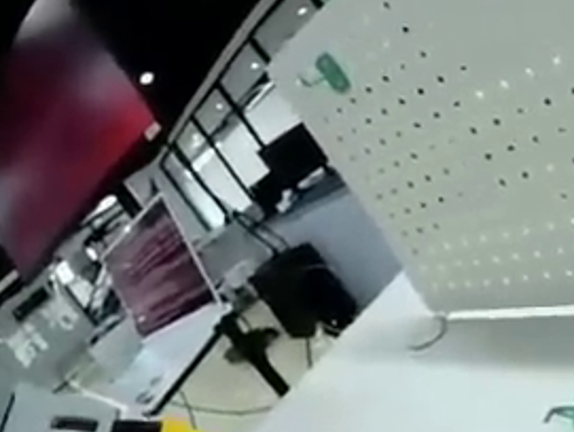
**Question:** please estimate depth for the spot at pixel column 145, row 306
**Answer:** about 94.6 centimeters

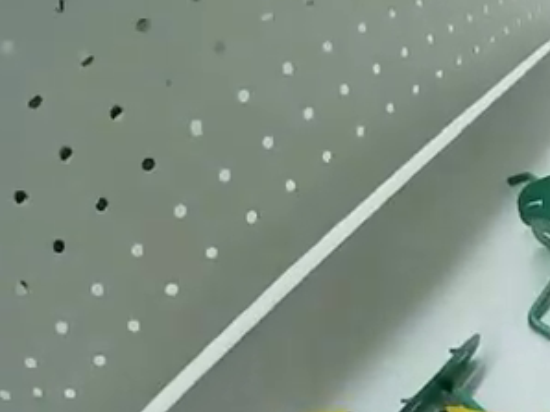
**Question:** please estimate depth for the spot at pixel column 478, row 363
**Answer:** about 12.5 centimeters

